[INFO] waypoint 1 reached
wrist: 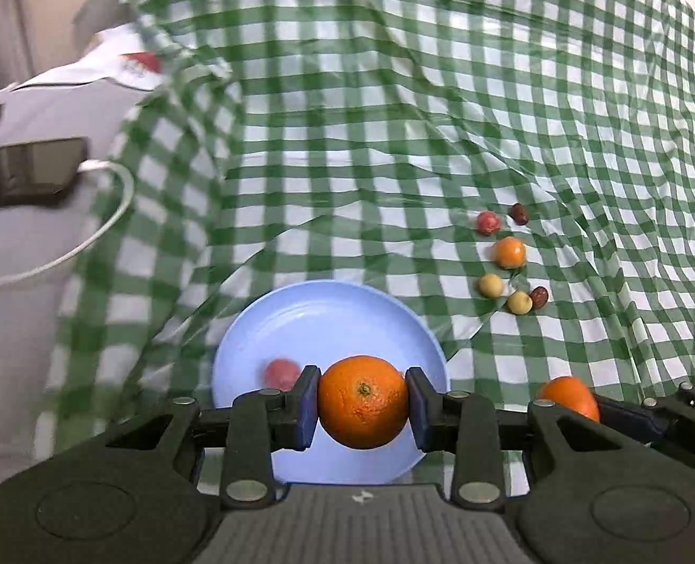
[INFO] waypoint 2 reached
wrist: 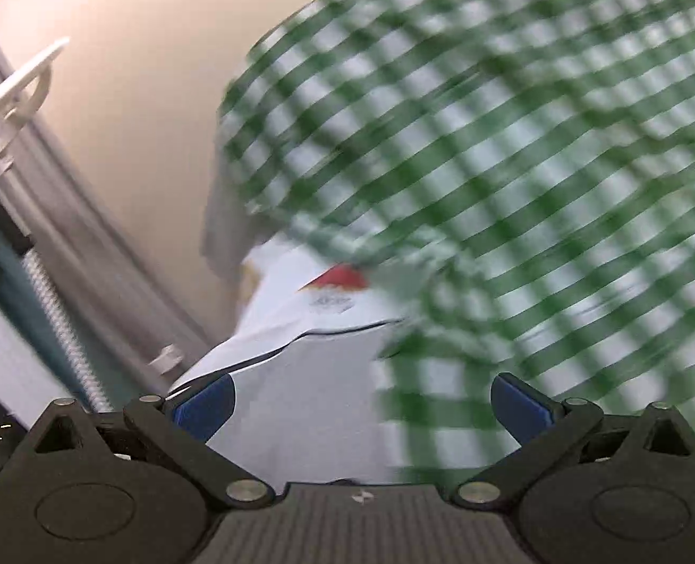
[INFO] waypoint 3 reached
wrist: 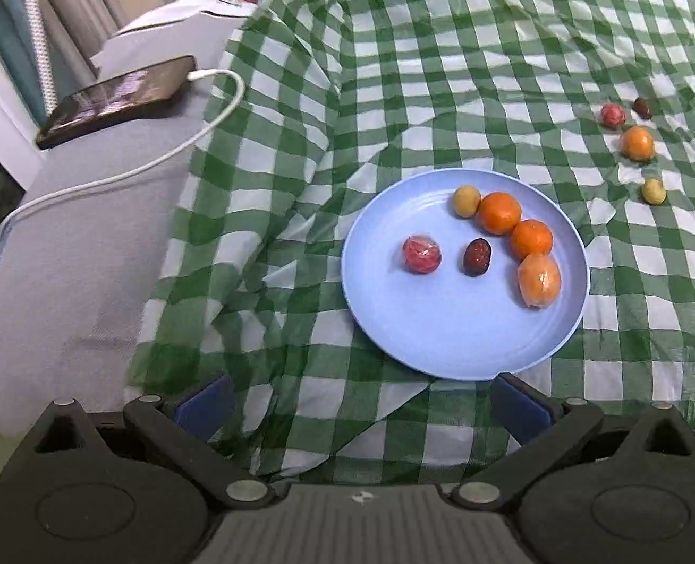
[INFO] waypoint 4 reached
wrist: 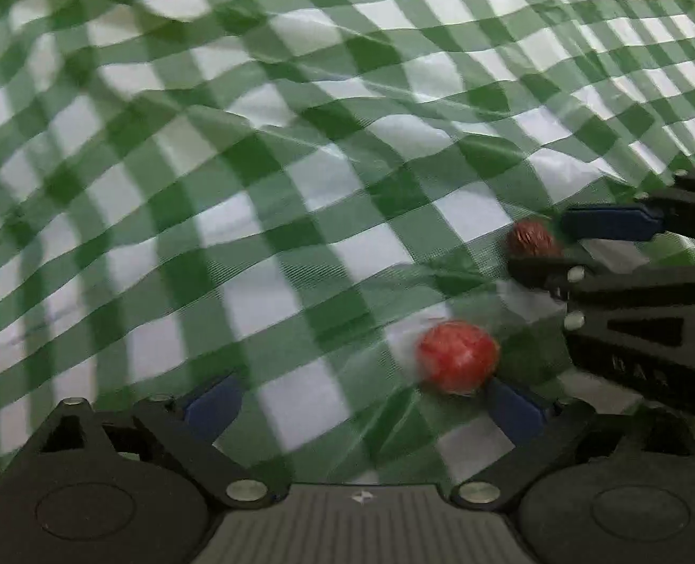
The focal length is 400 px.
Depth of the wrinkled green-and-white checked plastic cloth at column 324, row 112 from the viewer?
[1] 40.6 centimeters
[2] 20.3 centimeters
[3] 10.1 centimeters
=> 2
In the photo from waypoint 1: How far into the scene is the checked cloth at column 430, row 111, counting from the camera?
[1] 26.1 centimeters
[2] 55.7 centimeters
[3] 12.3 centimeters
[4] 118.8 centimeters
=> 2
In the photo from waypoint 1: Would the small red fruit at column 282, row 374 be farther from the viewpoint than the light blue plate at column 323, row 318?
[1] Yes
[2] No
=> 2
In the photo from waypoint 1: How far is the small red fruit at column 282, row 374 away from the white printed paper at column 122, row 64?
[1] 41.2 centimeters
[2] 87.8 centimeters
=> 1
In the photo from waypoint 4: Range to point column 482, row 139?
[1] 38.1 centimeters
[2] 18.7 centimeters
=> 2
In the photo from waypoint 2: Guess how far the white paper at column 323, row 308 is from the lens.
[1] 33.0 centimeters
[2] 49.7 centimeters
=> 1
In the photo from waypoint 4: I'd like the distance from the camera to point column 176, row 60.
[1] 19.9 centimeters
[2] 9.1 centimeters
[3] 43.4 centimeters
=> 1
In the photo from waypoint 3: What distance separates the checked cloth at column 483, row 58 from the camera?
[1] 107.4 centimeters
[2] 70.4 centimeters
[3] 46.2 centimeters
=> 3
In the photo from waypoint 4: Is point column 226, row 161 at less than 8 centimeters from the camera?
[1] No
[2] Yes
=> 1
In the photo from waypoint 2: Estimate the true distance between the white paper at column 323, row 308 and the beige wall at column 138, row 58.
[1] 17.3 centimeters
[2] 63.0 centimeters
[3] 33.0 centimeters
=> 2
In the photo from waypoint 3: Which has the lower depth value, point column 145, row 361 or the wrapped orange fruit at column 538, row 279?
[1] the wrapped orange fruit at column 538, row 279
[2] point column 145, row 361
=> 2
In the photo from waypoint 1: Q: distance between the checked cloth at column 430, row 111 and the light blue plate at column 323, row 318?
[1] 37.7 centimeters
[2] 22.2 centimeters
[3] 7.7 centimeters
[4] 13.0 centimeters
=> 1
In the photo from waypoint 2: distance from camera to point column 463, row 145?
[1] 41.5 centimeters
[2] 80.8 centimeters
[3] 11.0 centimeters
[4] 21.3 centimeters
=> 1
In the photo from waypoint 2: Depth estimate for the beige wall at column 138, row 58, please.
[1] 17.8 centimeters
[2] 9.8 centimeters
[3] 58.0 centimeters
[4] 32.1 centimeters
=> 3
